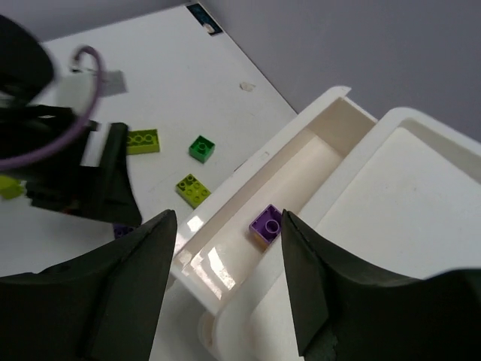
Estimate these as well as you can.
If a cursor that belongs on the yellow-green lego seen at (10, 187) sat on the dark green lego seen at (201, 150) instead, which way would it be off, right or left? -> right
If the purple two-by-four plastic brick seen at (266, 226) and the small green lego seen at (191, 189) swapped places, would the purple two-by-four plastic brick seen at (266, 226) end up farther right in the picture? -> no
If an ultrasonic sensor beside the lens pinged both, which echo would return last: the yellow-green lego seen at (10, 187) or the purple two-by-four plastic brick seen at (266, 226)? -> the yellow-green lego
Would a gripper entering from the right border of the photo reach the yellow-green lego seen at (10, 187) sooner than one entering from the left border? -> no
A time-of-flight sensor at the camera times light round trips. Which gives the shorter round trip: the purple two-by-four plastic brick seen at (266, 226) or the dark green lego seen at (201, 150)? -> the purple two-by-four plastic brick
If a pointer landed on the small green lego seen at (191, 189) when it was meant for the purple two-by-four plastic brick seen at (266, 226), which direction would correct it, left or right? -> right
